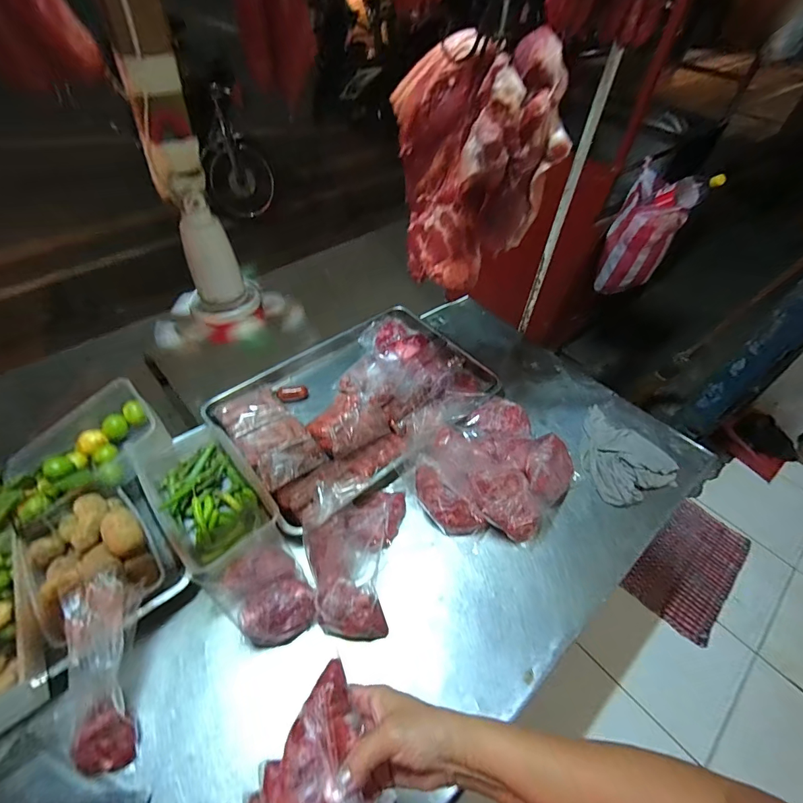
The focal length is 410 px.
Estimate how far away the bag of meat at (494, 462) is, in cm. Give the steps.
Edges: (524, 410), (434, 523)
Real size ≈ 28.1 cm
Size in the image = √((524 − 434)² + (523 − 410)²) = 144 px
Distance from the camera = focal length × real size / size in the image = 410 × 28.1 / 144 = 80.0 cm
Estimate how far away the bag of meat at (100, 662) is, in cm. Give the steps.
Edges: (99, 574), (98, 776)
Real size ≈ 27.1 cm
Size in the image = √((99 − 98)² + (776 − 574)²) = 202 px
Distance from the camera = focal length × real size / size in the image = 410 × 27.1 / 202 = 55.0 cm
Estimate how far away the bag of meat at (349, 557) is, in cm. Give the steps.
Edges: (377, 492), (355, 641)
Real size ≈ 25.3 cm
Size in the image = √((377 − 355)² + (641 − 492)²) = 151 px
Distance from the camera = focal length × real size / size in the image = 410 × 25.3 / 151 = 68.7 cm
